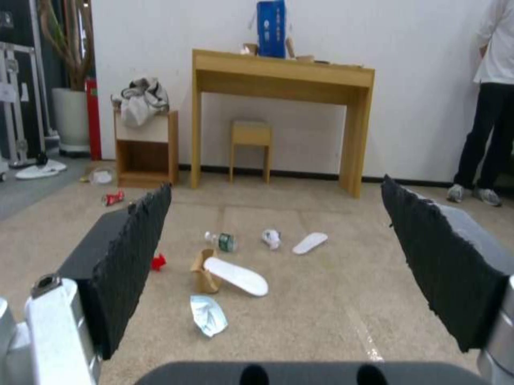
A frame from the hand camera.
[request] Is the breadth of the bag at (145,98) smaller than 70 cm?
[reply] Yes.
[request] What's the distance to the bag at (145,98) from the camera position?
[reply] Approx. 186.2 cm.
